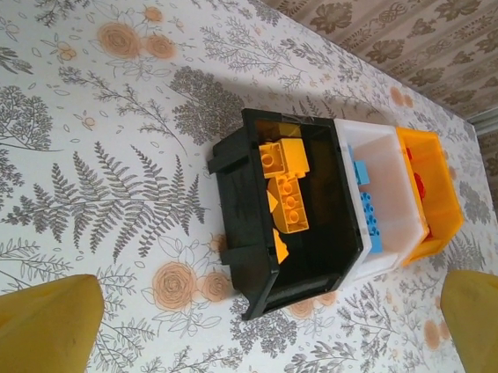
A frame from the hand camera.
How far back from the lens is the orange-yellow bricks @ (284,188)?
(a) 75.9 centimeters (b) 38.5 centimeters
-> (b)
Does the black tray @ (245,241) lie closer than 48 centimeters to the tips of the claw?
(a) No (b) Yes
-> (b)
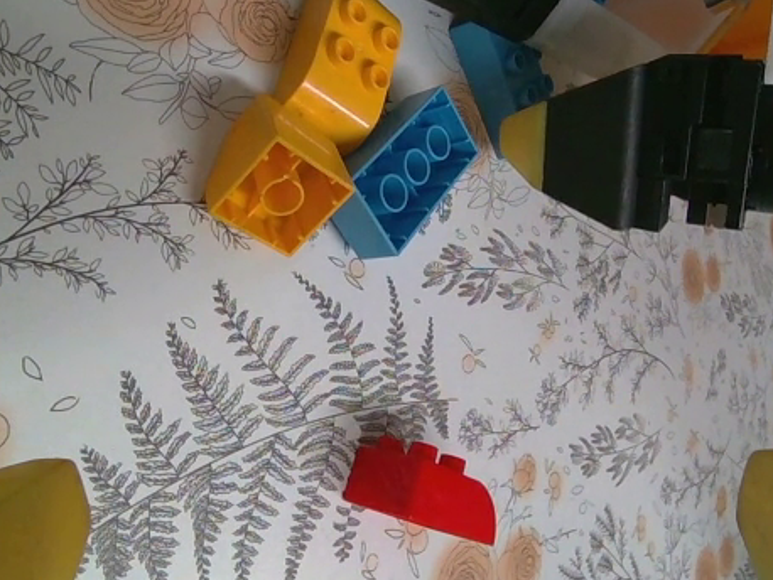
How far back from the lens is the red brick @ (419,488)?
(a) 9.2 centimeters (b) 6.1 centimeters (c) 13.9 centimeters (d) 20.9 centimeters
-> (d)
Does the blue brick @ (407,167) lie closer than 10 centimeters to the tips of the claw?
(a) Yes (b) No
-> (b)
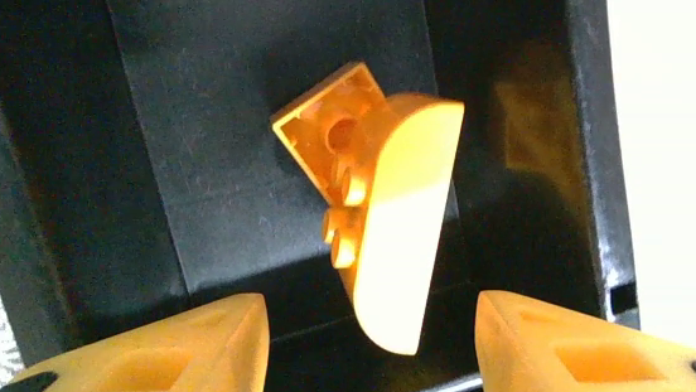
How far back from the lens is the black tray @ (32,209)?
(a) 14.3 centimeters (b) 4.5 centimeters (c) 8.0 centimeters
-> (c)
